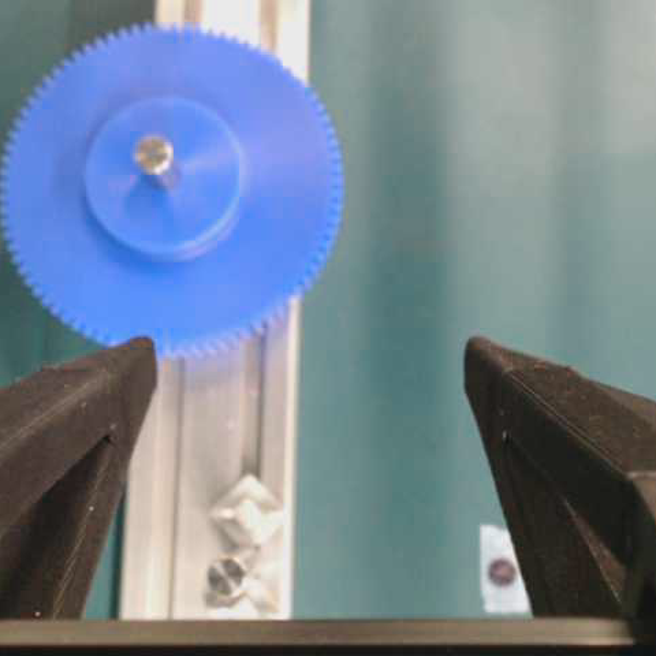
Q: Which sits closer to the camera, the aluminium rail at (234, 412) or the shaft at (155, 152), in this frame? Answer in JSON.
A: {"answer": "shaft"}
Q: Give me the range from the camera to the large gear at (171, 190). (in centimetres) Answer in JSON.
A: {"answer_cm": 30}
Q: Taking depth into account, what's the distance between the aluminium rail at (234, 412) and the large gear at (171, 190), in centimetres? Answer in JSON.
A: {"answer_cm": 9}
